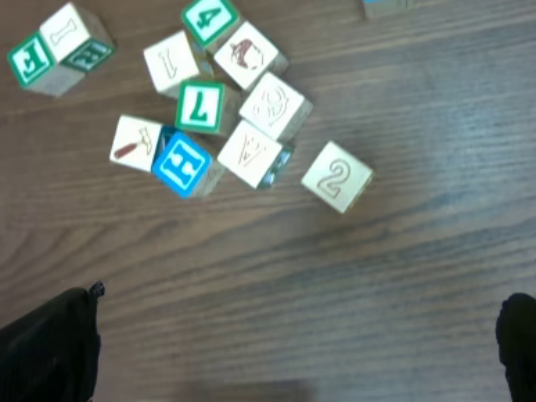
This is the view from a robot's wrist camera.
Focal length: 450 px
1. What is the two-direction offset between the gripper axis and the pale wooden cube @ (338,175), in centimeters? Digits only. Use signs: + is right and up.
1.6, -4.6
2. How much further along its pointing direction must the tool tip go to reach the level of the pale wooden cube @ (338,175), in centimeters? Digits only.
15.2
